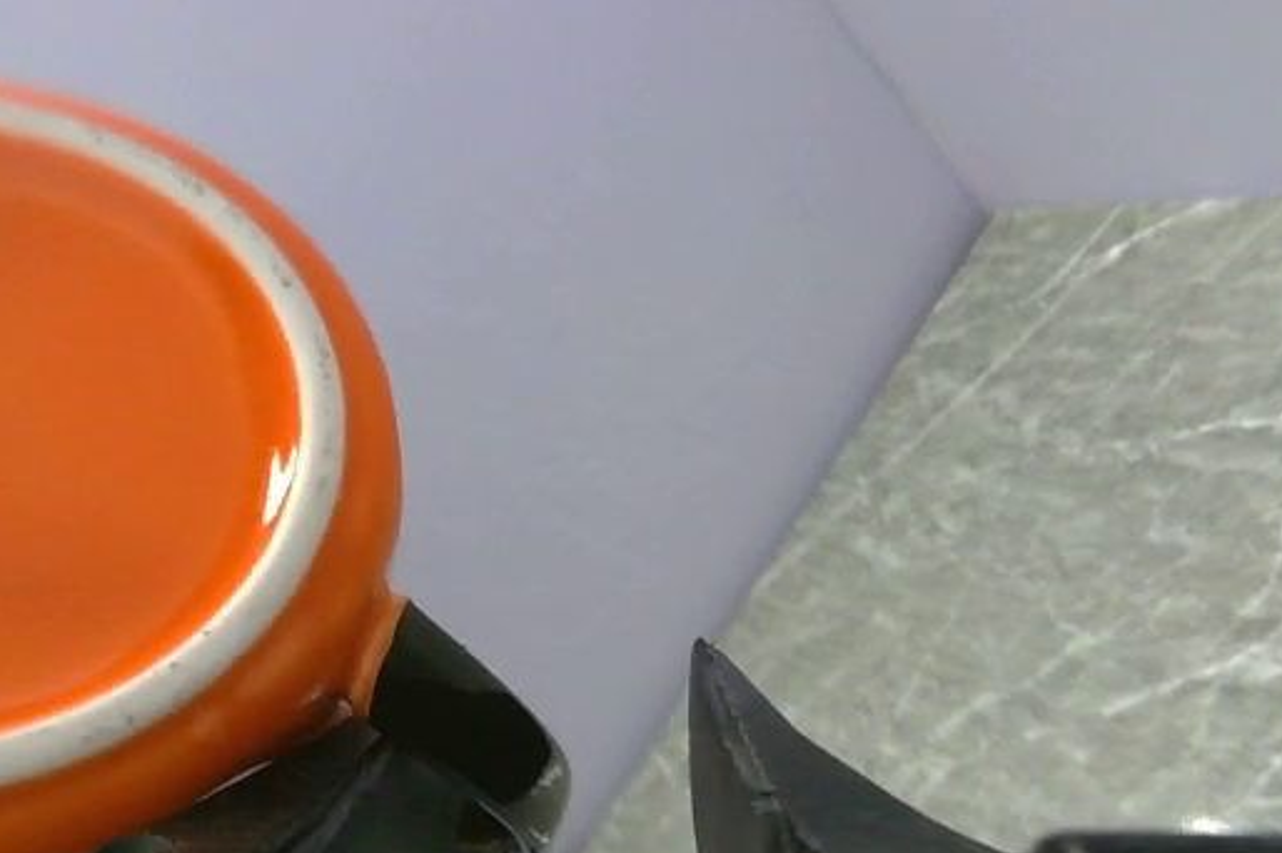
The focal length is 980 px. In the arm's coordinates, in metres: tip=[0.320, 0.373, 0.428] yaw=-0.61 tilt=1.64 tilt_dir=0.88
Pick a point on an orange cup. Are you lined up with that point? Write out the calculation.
Orange cup: pixel (101, 482)
Spot straight below the gripper: below the image
Gap right in the image ≈ 0.013 m
Gap up in the image ≈ -0.025 m (measured in the arm's xy plane; from this camera angle, the point appears above the landing spot)
Image right, in the arm's axes = (cos(yaw), sin(yaw)) = (cos(-0.61), sin(-0.61)) = (0.820, -0.573)
Image up, in the arm's axes = (-sin(yaw), cos(yaw)) = (0.573, 0.820)
Move = gap right × image right + gap up × image up = 0.013 × (0.820, -0.573) + (-0.025) × (0.573, 0.820) = (-0.004, -0.028) m
Target = tip + move = (0.320, 0.373) + (-0.004, -0.028) = (0.316, 0.345) m
Distance to move = √((-0.004)² + (-0.028)²) = 0.028 m
Lined up (within 0.02 m)? 0.028 ≥ 0.02, so no
